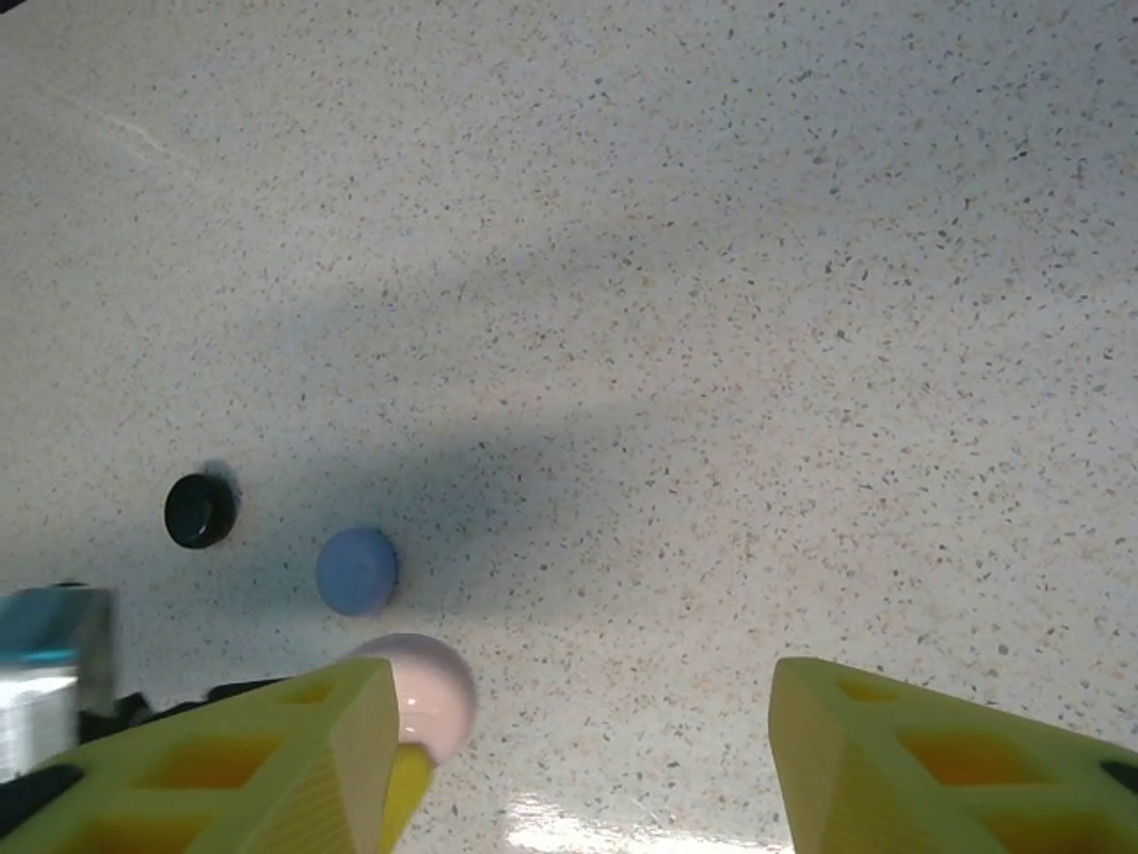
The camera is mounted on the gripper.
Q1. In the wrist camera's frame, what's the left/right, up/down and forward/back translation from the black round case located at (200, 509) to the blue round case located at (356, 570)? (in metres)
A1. Right by 0.119 m, down by 0.026 m and back by 0.060 m.

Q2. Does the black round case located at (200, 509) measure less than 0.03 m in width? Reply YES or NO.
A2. NO.

